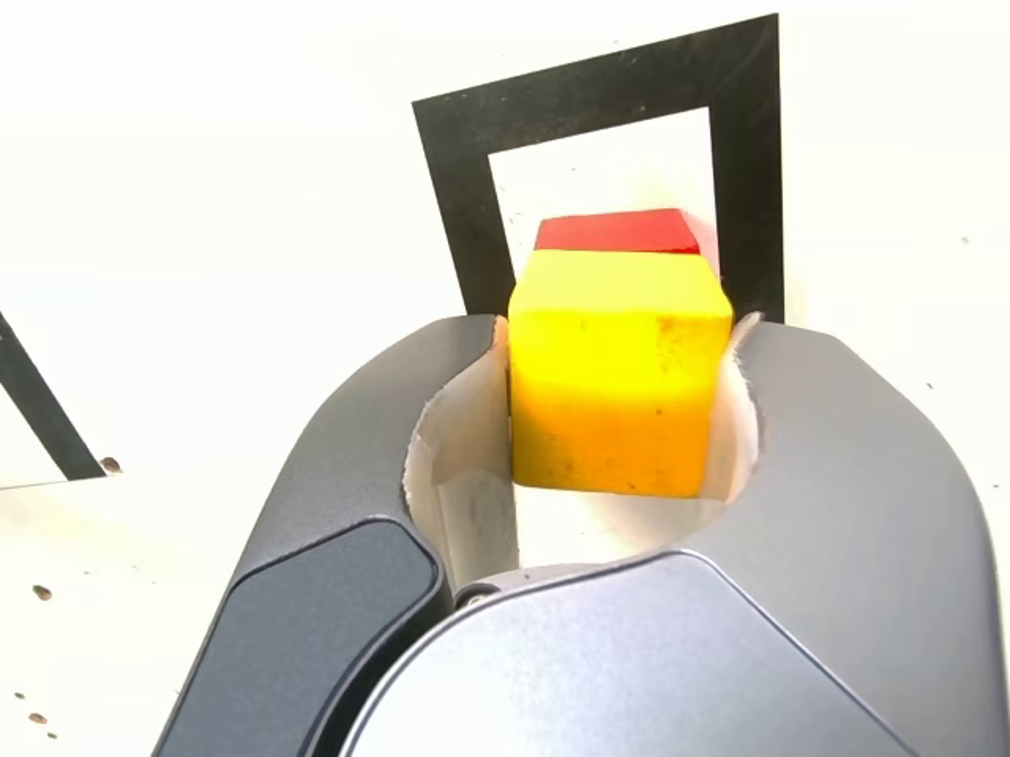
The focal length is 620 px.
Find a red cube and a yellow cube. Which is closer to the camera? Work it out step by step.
Red cube: pixel (619, 232), depth ≈ 16.0 cm
Yellow cube: pixel (616, 371), depth ≈ 10.5 cm
Depths: 10.5 < 16.0
Closer to the camera: yellow cube
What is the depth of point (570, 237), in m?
0.160
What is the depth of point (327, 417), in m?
0.092
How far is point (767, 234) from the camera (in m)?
0.177
